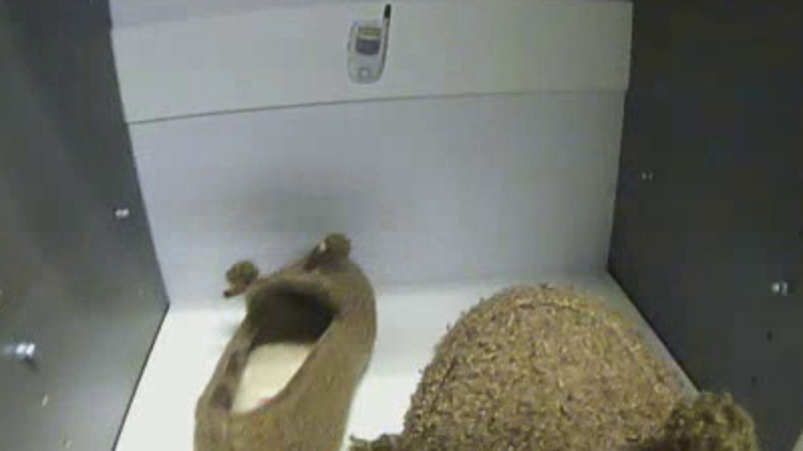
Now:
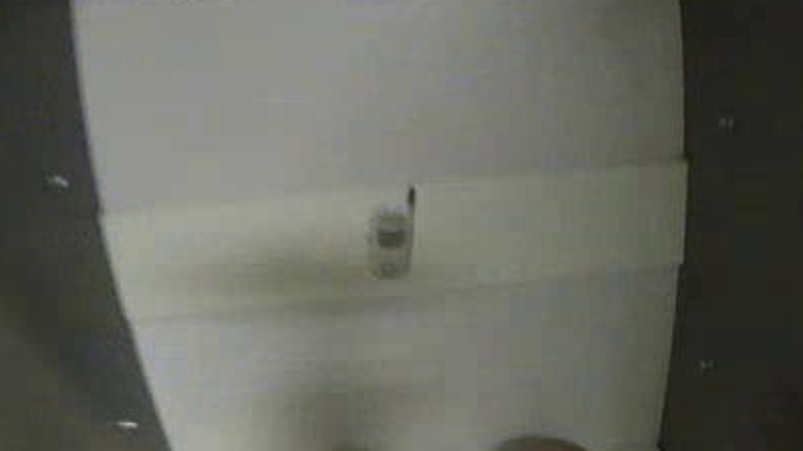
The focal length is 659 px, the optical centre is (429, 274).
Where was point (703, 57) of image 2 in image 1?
out of view
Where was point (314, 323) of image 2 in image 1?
[295, 128]
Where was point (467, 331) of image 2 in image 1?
[431, 140]
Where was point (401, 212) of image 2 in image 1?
[378, 25]
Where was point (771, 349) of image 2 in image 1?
[697, 149]
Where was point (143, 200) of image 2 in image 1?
[151, 18]
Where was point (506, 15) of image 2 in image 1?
out of view
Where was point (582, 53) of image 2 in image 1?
out of view
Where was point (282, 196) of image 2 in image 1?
[274, 14]
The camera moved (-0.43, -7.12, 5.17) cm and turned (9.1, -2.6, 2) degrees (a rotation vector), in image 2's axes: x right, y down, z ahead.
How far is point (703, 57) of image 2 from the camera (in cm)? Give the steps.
Match in image 1: out of view, so can't triangulate
Depth by eye ≈ 31.4 cm
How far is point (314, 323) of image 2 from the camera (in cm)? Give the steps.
Match in image 1: (295, 128)
Lens distortion: too large to triangulate
Depth by eye ≈ 38.0 cm
